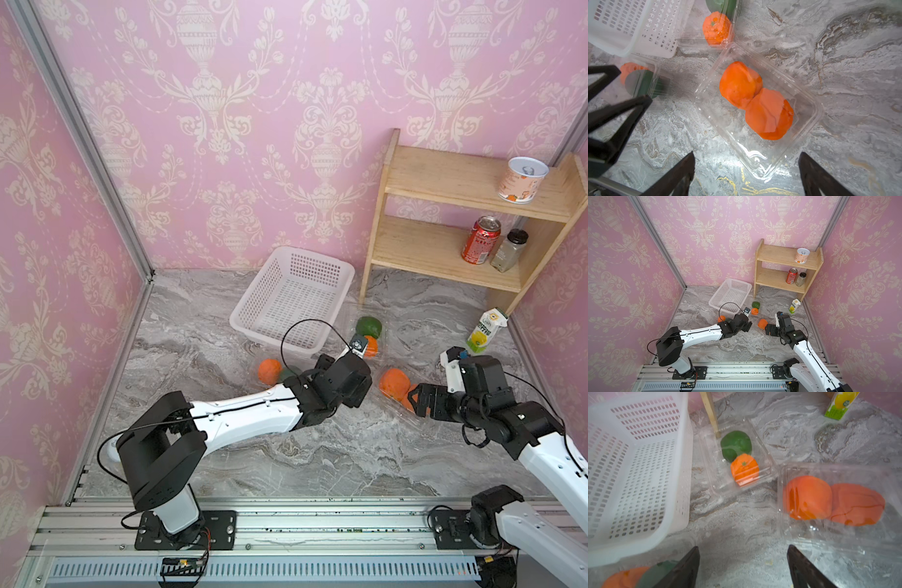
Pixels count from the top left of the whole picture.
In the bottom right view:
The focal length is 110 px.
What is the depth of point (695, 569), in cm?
8.8
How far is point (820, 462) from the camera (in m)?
0.265
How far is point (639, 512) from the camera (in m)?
0.252
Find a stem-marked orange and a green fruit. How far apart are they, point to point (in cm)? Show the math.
Stem-marked orange: pixel (745, 469), depth: about 22.2 cm
Green fruit: pixel (735, 442), depth: about 24.0 cm
Difference across the image: about 6.0 cm
Depth difference = 24.0 - 22.2 = 1.8 cm
Straight-line distance = sqrt(difference across the image^2 + depth difference^2) = sqrt(6.0^2 + 1.8^2) = 6.3 cm
